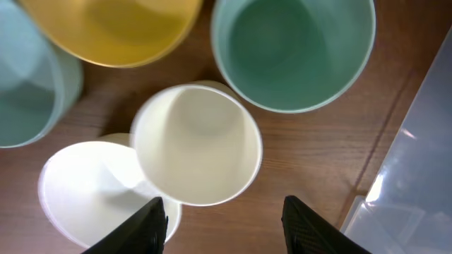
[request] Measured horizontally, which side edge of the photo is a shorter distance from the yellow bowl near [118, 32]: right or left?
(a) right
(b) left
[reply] (b) left
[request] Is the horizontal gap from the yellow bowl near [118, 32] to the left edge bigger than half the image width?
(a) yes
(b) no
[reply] (b) no
